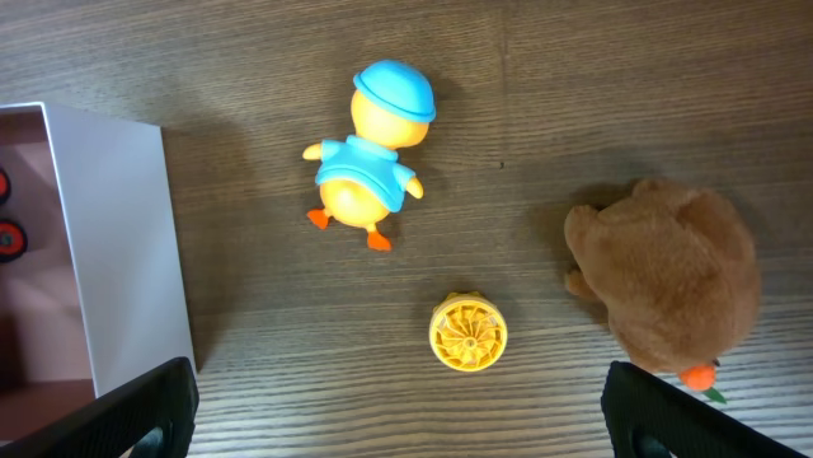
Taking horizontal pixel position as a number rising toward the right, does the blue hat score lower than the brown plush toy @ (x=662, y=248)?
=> yes
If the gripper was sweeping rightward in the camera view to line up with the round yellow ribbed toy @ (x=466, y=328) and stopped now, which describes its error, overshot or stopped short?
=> stopped short
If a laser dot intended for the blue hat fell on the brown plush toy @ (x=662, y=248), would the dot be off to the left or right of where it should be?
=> right
